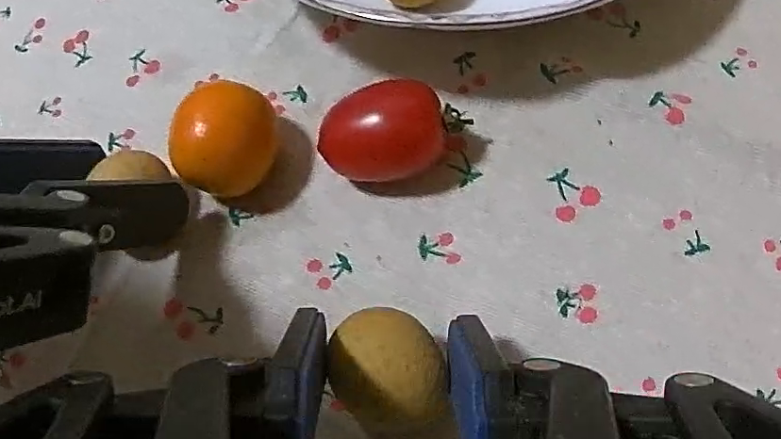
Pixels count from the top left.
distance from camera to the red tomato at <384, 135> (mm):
194
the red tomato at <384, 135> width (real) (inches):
1.5
